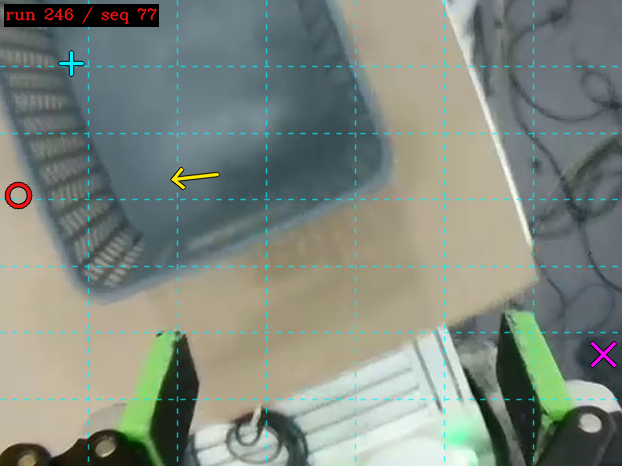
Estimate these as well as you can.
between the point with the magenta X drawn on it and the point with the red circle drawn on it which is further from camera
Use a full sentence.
Comparing the point with the red circle drawn on it and the point with the magenta X drawn on it, the more distant object is the point with the magenta X drawn on it.
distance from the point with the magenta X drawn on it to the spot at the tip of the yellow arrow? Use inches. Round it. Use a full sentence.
The actual distance between the point with the magenta X drawn on it and the spot at the tip of the yellow arrow is close to 59 inches.
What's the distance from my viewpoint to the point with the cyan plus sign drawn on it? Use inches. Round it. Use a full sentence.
The scene depth at the point with the cyan plus sign drawn on it is 16 inches.
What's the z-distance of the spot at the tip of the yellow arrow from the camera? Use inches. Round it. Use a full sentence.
The distance from the camera to the spot at the tip of the yellow arrow is 17 inches.
